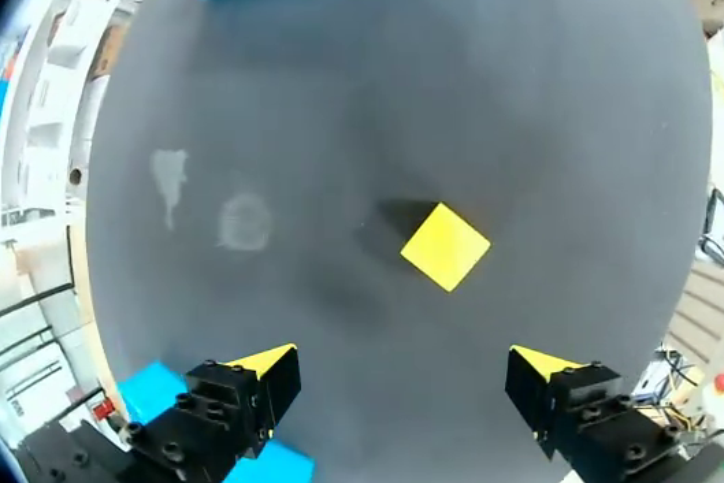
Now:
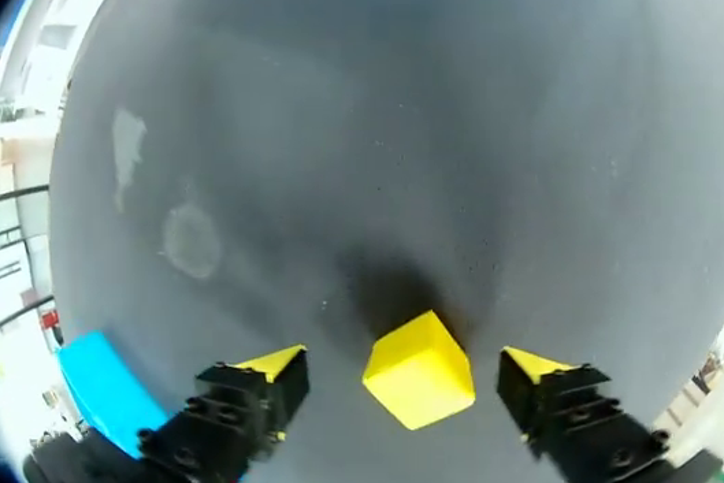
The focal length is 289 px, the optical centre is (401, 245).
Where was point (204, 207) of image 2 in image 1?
[253, 191]
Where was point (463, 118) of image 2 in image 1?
[422, 75]
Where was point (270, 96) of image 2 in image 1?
[289, 100]
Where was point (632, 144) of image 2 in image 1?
[550, 55]
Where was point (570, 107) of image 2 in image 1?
[492, 47]
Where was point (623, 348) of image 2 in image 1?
[613, 210]
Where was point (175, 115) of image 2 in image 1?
[213, 136]
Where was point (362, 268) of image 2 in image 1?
[383, 191]
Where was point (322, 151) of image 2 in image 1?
[336, 123]
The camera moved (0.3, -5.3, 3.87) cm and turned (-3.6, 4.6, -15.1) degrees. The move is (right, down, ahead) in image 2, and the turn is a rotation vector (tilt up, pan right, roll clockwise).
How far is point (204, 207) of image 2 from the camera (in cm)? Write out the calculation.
Match in image 1: (253, 191)
Lens distortion: too large to triangulate
Depth by eye: about 12.1 cm
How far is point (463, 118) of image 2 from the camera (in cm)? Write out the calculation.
Match in image 1: (422, 75)
Lens distortion: too large to triangulate
Depth by eye: about 10.3 cm
